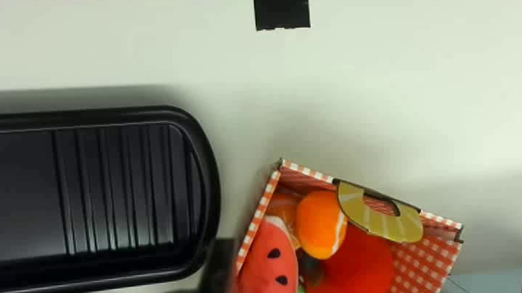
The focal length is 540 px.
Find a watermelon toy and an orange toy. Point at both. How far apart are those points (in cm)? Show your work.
Watermelon toy: at (268, 279), depth ≈ 40.6 cm
Orange toy: at (320, 217), depth ≈ 42.5 cm
Offset across the image ≈ 6.2 cm
Depth offset = 42.5 - 40.6 = 1.9 cm
Straight-line distance = sqrt(offset across the image^2 + depth offset^2) = sqrt(6.2^2 + 1.9^2) = 6.5 cm
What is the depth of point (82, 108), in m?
0.446
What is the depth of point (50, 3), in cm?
42.2
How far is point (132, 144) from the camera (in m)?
0.462
